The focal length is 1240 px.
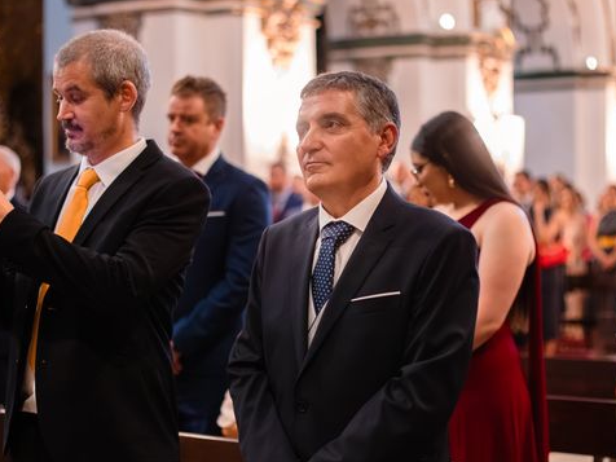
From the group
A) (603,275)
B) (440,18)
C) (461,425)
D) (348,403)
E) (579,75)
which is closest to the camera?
(348,403)

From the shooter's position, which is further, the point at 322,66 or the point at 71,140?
the point at 322,66

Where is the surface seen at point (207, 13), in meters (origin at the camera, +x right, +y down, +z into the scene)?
(-0.99, -2.14, 12.23)

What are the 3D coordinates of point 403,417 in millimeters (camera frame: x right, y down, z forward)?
(191, 374, 2479)

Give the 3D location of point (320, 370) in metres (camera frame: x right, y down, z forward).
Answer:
(0.03, 0.29, 2.60)

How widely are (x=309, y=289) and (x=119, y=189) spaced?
0.59 m

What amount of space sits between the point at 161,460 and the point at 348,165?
866 millimetres

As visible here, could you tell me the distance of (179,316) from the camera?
465 centimetres

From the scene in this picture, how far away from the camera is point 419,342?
8.45ft

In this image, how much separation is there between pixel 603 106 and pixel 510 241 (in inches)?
672

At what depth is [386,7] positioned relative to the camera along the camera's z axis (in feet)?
51.7

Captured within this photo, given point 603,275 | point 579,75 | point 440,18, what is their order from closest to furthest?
point 603,275
point 440,18
point 579,75

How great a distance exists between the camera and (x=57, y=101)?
10.1 feet

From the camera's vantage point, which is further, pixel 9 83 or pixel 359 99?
pixel 9 83

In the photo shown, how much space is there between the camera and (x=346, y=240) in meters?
2.73

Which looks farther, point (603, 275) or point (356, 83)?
point (603, 275)

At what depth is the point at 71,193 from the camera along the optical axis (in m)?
3.12

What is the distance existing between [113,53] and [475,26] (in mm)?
13520

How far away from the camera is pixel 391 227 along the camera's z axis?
2.67 m

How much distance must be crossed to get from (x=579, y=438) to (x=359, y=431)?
2620mm

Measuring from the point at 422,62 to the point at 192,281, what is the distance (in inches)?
446

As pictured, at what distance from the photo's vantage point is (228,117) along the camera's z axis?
475 inches

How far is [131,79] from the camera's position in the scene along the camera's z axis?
2991mm
